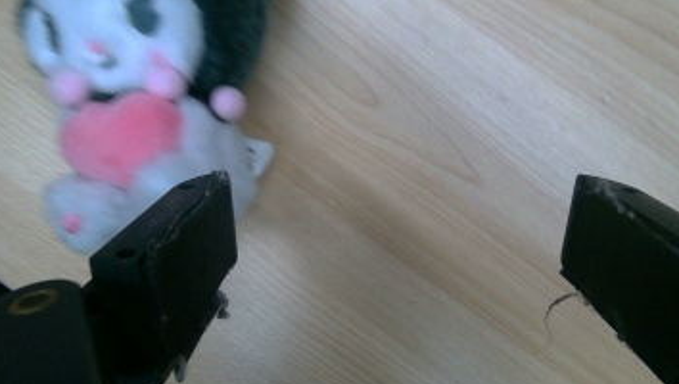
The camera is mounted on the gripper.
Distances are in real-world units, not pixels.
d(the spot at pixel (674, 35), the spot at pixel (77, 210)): 21.8 cm
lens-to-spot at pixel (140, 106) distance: 11.2 cm
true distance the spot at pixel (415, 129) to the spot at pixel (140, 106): 9.3 cm
